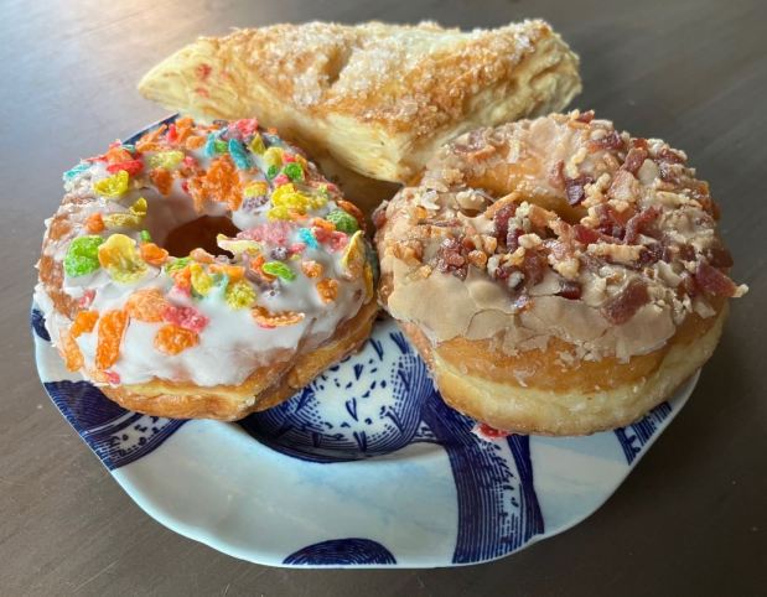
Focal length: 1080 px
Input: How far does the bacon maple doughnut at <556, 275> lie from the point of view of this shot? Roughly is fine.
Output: about 27cm
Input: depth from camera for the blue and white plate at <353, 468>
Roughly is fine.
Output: about 29cm
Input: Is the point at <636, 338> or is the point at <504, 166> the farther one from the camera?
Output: the point at <504, 166>
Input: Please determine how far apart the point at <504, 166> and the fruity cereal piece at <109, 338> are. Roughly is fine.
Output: about 12cm
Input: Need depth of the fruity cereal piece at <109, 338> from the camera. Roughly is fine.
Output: about 27cm
